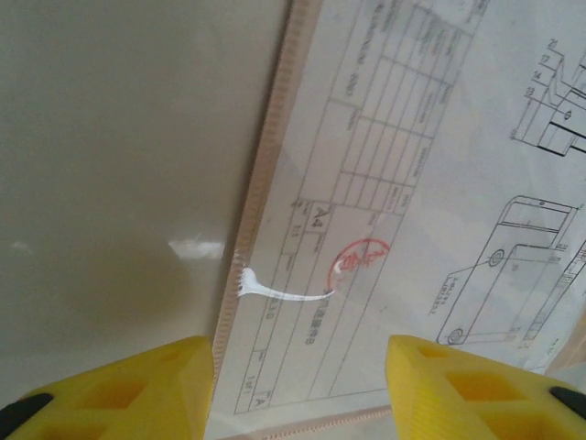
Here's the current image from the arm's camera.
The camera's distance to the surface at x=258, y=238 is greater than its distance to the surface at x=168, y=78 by 2.6 centimeters.
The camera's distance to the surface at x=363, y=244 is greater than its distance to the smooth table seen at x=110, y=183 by 3.8 centimeters.
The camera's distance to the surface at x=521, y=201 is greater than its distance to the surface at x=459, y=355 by 6.3 centimeters.
